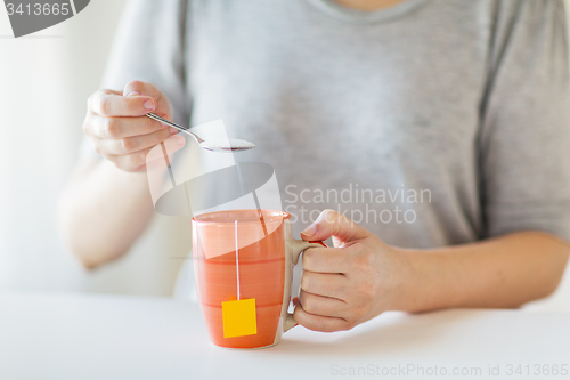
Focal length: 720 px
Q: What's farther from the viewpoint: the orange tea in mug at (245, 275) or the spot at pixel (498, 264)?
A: the spot at pixel (498, 264)
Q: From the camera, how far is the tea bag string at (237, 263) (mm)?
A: 548 mm
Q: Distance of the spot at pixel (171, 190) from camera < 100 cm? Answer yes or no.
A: yes
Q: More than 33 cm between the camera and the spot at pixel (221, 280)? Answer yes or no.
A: yes
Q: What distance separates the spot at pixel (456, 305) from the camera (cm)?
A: 72.3 cm
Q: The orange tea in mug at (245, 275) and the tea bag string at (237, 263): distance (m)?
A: 0.012 m
